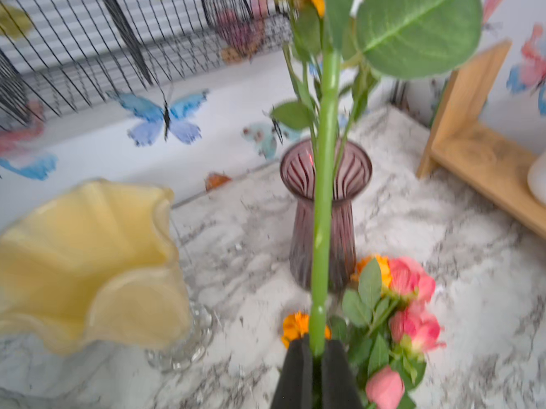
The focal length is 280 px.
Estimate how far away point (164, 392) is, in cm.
34.7
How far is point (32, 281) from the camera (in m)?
0.22
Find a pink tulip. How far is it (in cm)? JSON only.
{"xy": [384, 386], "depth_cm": 30.5}
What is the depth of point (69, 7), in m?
0.33
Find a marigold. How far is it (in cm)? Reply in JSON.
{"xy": [296, 322], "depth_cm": 35.9}
